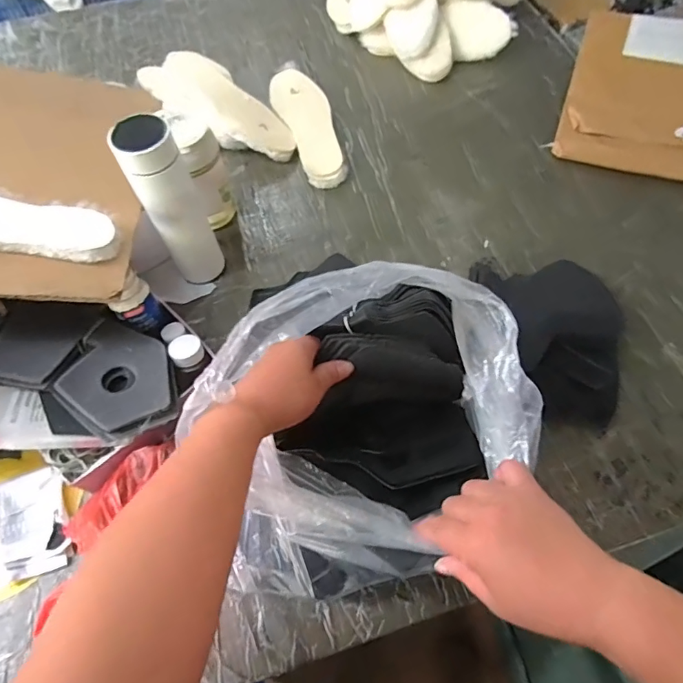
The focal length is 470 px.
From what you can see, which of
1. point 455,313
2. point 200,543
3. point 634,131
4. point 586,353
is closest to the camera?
point 200,543

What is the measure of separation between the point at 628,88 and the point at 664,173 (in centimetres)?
13.8

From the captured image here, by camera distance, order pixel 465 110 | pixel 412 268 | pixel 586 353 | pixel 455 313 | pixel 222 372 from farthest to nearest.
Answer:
pixel 465 110 → pixel 586 353 → pixel 455 313 → pixel 412 268 → pixel 222 372

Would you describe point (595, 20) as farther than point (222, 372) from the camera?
Yes

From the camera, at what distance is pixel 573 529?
32.1cm

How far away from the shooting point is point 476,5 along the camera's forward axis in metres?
0.805

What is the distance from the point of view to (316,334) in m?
0.441

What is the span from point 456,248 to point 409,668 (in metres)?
0.941

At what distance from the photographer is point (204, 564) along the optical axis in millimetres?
278

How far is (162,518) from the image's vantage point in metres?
0.280

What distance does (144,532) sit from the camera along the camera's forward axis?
10.68 inches

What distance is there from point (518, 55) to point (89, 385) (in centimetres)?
87.9

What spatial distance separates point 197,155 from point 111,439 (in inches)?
14.14

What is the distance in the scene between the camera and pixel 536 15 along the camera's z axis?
0.872m

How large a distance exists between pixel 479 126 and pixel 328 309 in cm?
52.9

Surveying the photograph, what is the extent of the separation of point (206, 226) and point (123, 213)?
0.566ft

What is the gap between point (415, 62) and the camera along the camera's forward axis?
2.666ft

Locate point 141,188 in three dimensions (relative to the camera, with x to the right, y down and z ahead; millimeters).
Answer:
(-221, -170, 524)

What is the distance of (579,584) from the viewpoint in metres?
0.288

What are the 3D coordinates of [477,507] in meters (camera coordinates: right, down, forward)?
(0.098, 0.120, 0.342)

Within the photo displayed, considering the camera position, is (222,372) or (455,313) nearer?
(222,372)

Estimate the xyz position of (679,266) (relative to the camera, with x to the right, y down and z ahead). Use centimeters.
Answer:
(45.9, -10.2, 64.4)

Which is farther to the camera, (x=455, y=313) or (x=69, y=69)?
(x=69, y=69)
